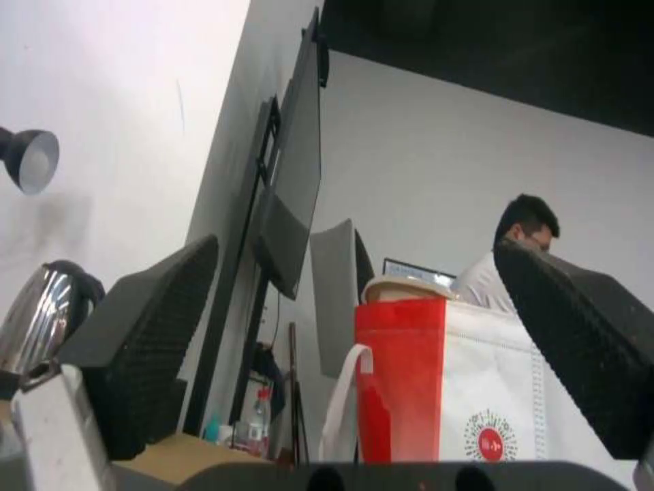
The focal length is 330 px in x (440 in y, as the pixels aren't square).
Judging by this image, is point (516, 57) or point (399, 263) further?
point (516, 57)

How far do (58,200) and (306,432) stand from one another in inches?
88.40

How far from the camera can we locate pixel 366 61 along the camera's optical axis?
3495 mm

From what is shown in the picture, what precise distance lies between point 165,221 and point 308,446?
2.188 metres

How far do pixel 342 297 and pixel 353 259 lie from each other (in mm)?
191

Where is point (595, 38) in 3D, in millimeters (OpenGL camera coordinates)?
(2677, 1551, -3305)

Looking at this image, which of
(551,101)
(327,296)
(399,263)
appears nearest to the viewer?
(327,296)

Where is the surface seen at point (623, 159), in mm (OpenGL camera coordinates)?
(2899, 623, -3231)

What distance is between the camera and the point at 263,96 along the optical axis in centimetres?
135.7

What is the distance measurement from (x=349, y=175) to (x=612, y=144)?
8.647ft

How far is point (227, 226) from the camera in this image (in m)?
1.208

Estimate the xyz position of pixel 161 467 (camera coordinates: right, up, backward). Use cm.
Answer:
(-29.8, -29.7, -58.5)

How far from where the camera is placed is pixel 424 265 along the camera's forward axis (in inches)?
117.95

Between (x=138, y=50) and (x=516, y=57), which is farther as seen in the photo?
(x=516, y=57)

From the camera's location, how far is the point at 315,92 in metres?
1.241

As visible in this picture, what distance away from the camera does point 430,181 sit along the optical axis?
10.437 ft

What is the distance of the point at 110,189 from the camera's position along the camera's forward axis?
3.143ft

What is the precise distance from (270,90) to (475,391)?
4.323ft

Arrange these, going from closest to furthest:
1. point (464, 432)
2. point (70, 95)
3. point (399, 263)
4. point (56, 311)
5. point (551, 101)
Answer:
1. point (464, 432)
2. point (56, 311)
3. point (70, 95)
4. point (399, 263)
5. point (551, 101)

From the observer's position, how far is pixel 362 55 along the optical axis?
3.480 meters

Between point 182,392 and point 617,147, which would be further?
point 617,147

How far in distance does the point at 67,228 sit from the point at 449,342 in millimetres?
1063

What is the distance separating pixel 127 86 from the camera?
1018 mm
